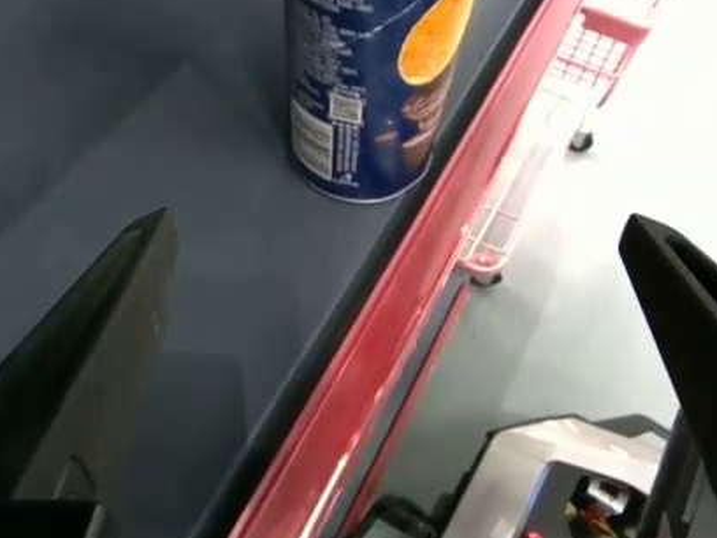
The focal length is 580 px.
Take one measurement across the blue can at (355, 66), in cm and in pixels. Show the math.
Actual span ≈ 5.9 cm
Edges: (290, 66), (452, 66)
Span in pixels = 452 - 290 = 162 px
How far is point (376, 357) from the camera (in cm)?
23.2
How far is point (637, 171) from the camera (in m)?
1.521
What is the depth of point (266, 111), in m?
0.278
